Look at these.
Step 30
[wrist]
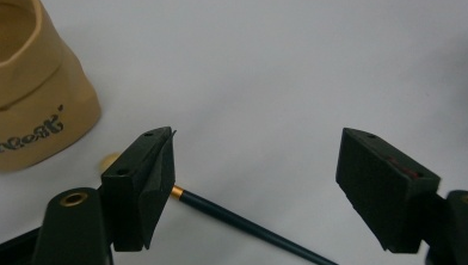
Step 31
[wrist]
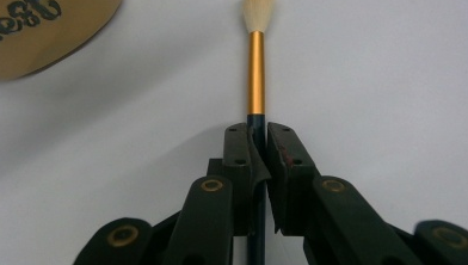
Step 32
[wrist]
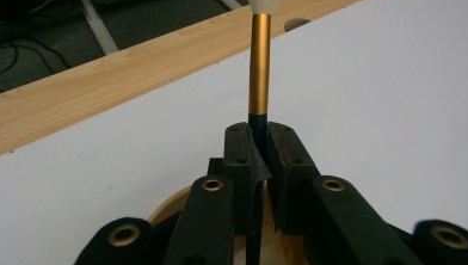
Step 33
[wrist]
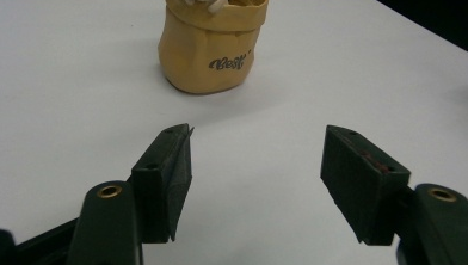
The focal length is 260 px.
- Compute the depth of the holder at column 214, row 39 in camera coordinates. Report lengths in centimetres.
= 19
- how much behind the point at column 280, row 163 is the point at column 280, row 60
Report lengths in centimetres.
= 11
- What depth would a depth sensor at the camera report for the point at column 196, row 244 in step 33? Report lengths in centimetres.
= 14
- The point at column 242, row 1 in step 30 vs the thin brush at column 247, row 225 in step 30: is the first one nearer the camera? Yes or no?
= No
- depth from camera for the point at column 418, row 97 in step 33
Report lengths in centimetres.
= 32
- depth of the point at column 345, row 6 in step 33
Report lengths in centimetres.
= 50
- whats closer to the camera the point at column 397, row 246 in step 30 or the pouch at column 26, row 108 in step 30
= point at column 397, row 246 in step 30
